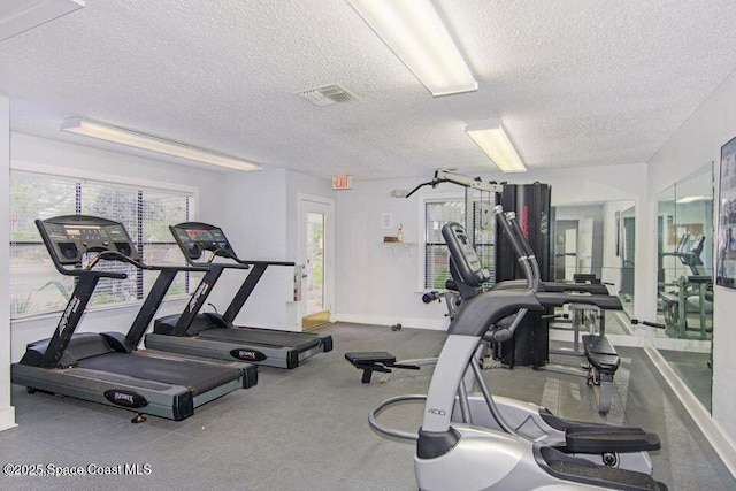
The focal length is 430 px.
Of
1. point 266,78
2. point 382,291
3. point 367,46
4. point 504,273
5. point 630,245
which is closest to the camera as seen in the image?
point 367,46

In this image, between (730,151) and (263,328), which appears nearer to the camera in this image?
(730,151)

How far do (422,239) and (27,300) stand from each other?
16.6 feet

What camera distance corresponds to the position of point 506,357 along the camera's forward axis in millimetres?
4734

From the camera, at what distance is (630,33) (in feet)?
7.19

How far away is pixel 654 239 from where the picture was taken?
516 cm

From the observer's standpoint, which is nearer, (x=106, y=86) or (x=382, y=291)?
(x=106, y=86)

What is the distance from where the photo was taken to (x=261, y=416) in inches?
133

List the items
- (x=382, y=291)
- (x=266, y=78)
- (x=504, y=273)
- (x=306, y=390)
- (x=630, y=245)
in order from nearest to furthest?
(x=266, y=78) < (x=306, y=390) < (x=504, y=273) < (x=630, y=245) < (x=382, y=291)

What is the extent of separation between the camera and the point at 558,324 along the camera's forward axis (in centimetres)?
611

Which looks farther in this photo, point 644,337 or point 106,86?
point 644,337

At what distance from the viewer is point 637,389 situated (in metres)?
4.07

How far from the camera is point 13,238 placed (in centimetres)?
416

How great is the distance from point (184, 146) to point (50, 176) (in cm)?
138

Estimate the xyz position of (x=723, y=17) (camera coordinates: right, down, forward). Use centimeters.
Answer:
(170, -109, 204)

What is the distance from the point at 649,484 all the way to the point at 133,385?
3366 mm

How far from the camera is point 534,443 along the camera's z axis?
6.99 ft

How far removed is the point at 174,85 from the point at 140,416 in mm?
2467

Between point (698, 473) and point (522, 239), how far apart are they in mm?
1738

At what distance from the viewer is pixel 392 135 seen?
431 cm

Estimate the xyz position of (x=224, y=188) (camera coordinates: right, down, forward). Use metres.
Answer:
(-2.23, -0.90, 6.64)

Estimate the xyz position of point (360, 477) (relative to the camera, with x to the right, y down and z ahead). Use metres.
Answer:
(-0.04, 1.37, 2.51)

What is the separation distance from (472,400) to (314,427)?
1.26m
